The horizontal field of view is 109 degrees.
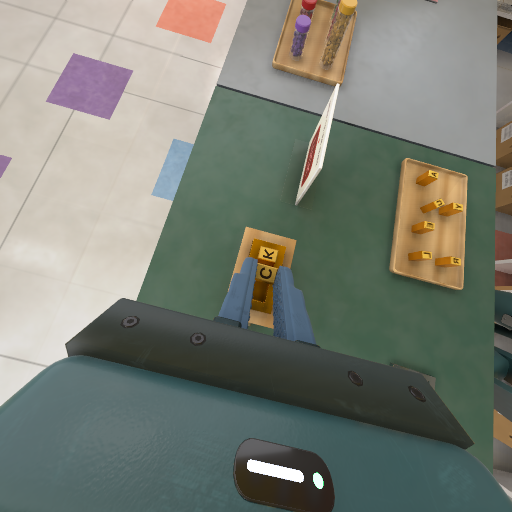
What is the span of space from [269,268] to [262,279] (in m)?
0.01

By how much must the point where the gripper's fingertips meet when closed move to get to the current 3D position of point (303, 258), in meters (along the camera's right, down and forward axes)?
(0.074, -0.009, 0.163)

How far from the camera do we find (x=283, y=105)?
0.37m

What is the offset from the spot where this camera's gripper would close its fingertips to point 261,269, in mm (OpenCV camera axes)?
(-3, -3, -3)

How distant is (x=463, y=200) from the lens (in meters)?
0.35

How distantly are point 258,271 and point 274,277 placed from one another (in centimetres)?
1.4

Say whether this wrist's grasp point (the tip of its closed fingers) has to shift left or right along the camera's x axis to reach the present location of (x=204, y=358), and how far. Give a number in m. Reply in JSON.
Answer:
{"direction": "left", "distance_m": 0.022}

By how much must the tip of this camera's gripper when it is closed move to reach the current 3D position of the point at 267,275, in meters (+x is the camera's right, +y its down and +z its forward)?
(0.001, 0.002, -0.003)

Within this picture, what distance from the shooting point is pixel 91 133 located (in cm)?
124.1

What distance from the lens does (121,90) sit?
4.309ft

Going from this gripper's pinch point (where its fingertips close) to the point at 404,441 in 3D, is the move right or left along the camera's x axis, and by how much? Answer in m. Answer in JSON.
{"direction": "right", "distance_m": 0.028}

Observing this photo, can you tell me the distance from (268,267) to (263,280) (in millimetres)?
11

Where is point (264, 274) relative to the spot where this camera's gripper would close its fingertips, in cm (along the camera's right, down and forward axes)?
(-0.1, 0.1, -0.3)

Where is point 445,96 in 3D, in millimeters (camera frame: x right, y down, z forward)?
(418, -351, 402)

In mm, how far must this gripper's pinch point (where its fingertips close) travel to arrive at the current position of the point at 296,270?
170

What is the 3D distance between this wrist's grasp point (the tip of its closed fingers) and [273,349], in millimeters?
94

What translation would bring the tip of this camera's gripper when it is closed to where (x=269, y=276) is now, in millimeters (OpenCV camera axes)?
(3, 3, -3)

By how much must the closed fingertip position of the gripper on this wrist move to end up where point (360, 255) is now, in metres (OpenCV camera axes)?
(0.177, -0.015, 0.172)

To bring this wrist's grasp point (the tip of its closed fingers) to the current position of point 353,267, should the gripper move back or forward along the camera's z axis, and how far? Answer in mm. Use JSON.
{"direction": "forward", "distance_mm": 167}

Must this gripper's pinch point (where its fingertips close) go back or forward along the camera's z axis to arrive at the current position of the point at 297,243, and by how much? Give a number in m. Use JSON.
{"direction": "forward", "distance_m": 0.167}
